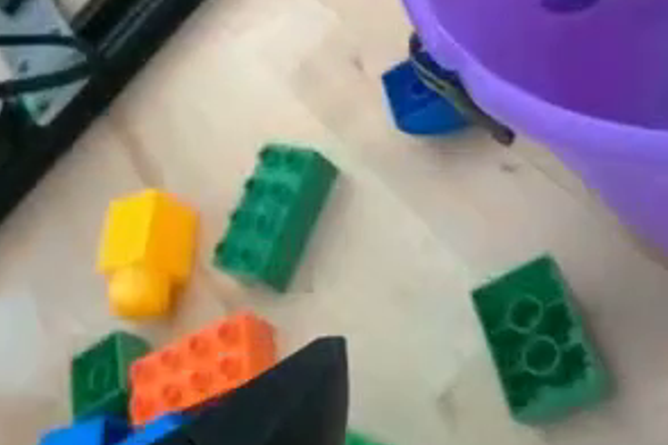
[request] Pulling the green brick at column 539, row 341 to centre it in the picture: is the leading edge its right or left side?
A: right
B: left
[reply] B
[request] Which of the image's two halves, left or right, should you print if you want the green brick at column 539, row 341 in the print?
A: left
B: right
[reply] B
